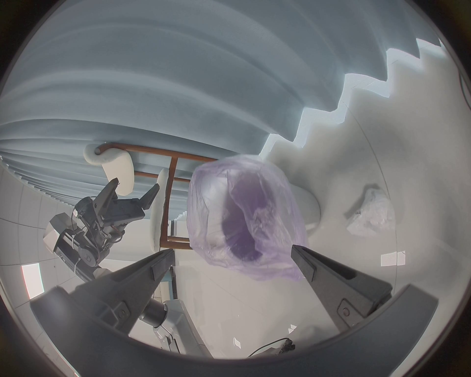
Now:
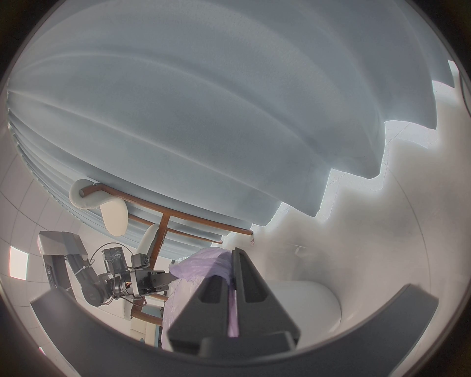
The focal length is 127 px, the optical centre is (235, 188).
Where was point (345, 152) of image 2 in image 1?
[310, 92]
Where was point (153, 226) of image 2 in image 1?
[165, 169]
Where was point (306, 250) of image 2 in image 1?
[289, 167]
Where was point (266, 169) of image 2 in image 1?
[256, 105]
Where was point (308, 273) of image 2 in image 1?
[292, 183]
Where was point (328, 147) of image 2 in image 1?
[298, 89]
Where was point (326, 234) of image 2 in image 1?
[302, 153]
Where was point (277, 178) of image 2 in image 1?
[264, 111]
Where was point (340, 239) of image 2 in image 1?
[313, 155]
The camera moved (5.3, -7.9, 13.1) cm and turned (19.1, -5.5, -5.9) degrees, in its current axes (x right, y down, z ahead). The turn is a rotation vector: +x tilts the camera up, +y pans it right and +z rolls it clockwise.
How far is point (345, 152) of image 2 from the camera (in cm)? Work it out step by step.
In image 1: (310, 92)
Lens distortion: too large to triangulate
Depth by eye ≈ 19.4 cm
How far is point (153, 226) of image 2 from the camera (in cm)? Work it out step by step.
In image 1: (165, 169)
Lens distortion: too large to triangulate
Depth by eye ≈ 42.9 cm
